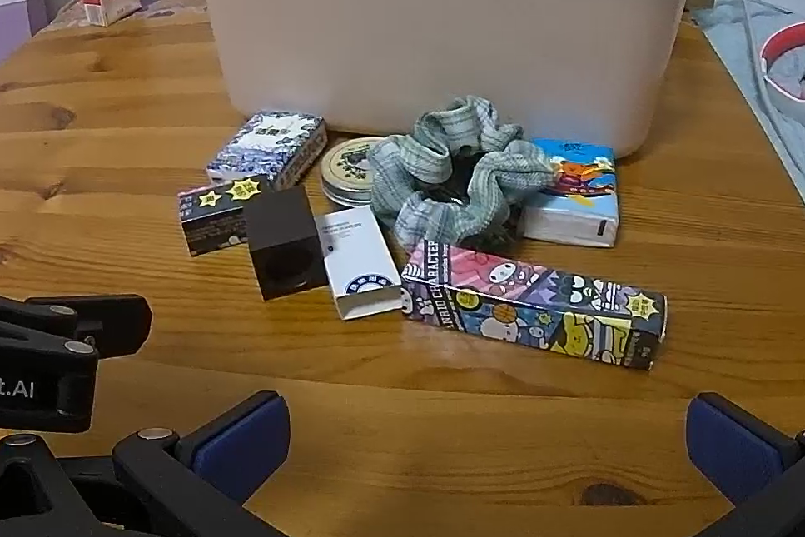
I need the width of the colourful cartoon pack at x=481, y=294.

3.5 centimeters

how long is the thing, the colourful cartoon pack at x=481, y=294

11.4 centimeters

ok so the beige plastic basket at x=393, y=4 and the colourful cartoon pack at x=481, y=294, which one is further away from the camera in this shot

the beige plastic basket

